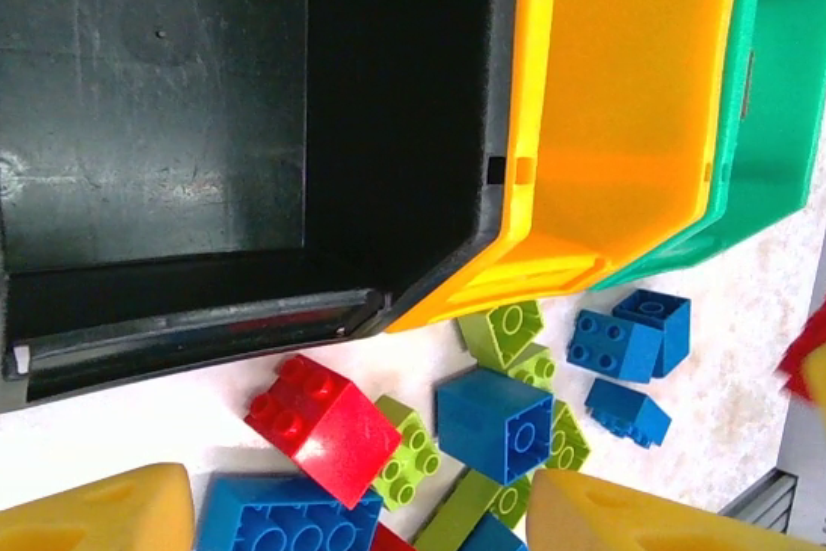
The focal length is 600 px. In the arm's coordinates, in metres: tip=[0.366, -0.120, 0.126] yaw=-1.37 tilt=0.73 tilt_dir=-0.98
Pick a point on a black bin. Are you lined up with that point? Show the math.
Black bin: at (154, 92)
Spot straight below the gripper: (177, 374)
Gap right in the picture ≈ 0.012 m (measured in the arm's xy plane; from this camera angle, the point appears left of the landing spot)
Gap up in the picture ≈ 0.070 m
Picture right, in the arm's axes = (cos(yaw), sin(yaw)) = (cos(-1.37), sin(-1.37)) = (0.199, -0.980)
Picture up, in the arm's axes = (-sin(yaw), cos(yaw)) = (0.980, 0.199)
Move = gap right × picture right + gap up × picture up = 0.012 × (0.199, -0.980) + 0.070 × (0.980, 0.199) = (0.071, 0.002) m
New position = tip + move = (0.366, -0.120) + (0.071, 0.002) = (0.437, -0.118) m
Distance to move = √(0.071² + 0.002²) = 0.071 m
Lined up (within 0.02 m)? 0.071 ≥ 0.02, so no
